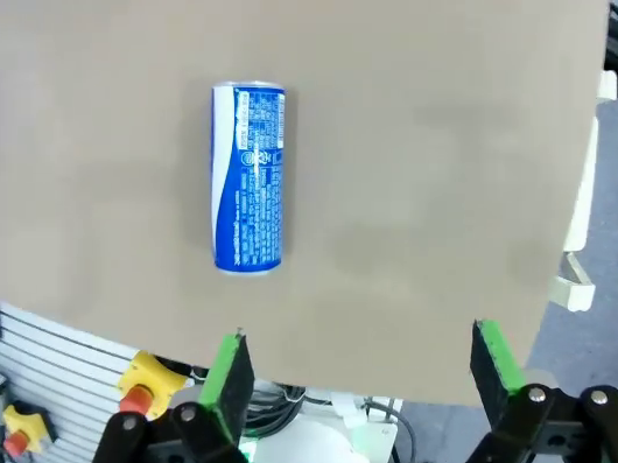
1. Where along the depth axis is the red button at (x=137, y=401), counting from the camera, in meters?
The red button at (x=137, y=401) sits about 0.421 m away.
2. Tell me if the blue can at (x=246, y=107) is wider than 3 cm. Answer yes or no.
yes
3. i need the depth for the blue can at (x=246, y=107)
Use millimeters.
Looks like 259 mm.
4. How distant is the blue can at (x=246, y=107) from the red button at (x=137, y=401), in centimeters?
Best guess: 39.7 cm.
